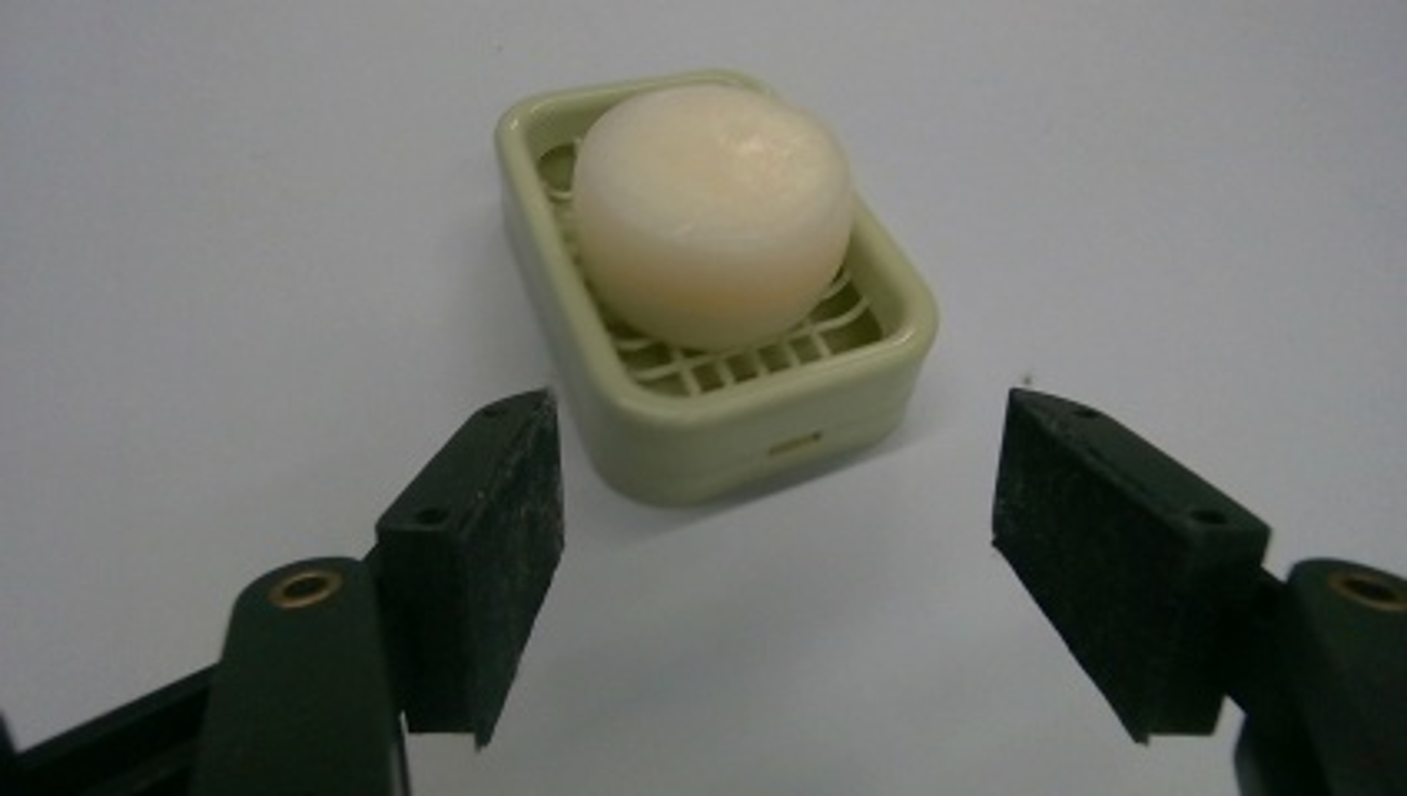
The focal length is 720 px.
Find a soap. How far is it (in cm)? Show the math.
Location: (715, 210)
Endpoints: (567, 194), (846, 238)
Size in pixels = √((846 − 567)² + (238 − 194)²) = 282 px
Real size ≈ 6.5 cm
Distance from the camera = focal length × real size ÷ size in pixels = 720 × 6.5 ÷ 282 = 16.6 cm
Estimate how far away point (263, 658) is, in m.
0.060
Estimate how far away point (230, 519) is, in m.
0.162
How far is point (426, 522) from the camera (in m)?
0.072
